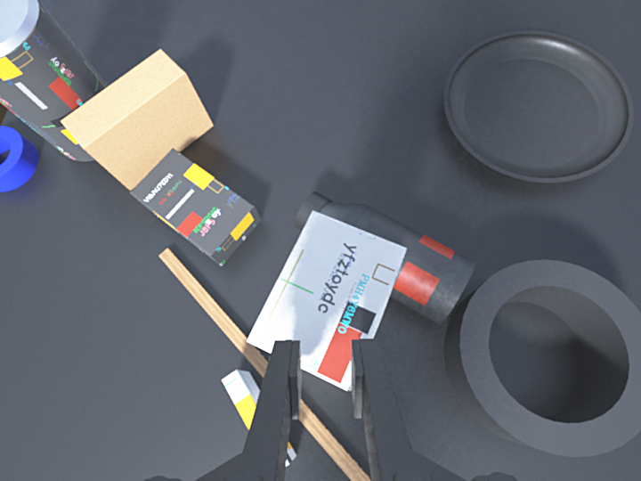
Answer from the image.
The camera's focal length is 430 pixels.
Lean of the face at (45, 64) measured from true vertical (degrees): 0
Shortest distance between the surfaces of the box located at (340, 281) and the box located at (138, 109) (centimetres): 18
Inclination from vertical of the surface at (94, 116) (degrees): 90
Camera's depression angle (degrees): 70
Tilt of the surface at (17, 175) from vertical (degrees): 0
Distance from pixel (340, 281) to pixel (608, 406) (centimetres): 19
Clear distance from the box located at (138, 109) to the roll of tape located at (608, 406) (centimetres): 25
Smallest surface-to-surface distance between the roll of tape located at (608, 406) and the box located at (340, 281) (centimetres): 5
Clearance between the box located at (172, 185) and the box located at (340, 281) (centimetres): 9
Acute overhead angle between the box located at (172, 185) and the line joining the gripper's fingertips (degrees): 38
